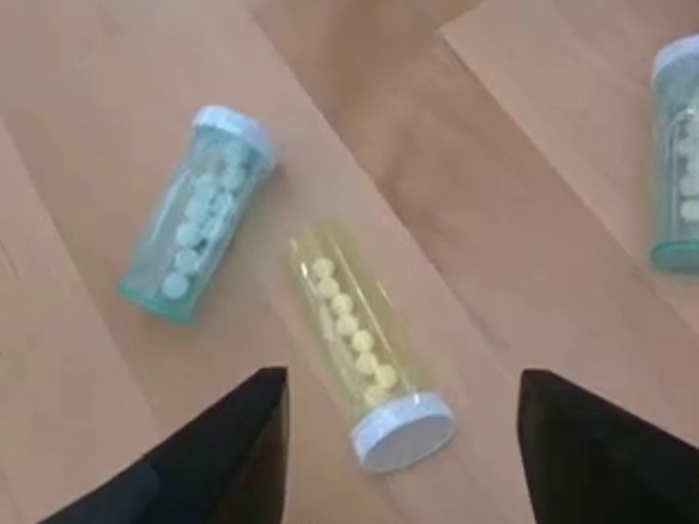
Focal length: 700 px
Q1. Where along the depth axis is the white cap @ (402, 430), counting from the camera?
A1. 182 mm

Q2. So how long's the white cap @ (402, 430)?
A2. 28 mm

